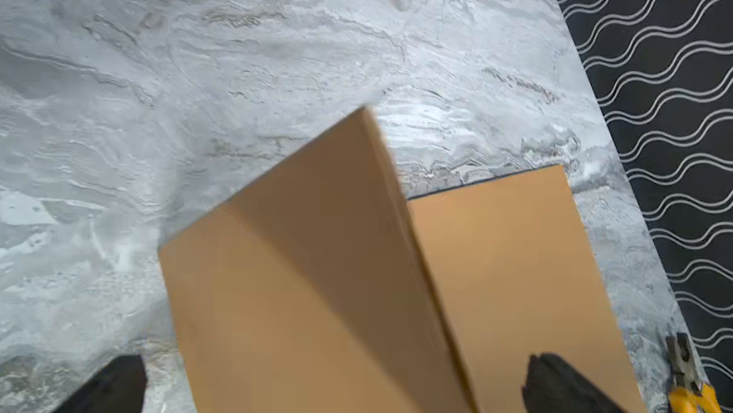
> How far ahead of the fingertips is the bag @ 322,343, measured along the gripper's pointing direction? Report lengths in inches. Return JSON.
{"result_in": 2.0}
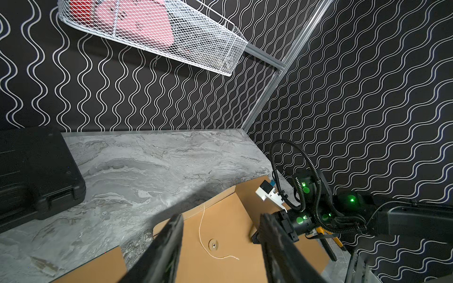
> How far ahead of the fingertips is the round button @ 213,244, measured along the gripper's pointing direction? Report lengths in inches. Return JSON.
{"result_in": 7.0}
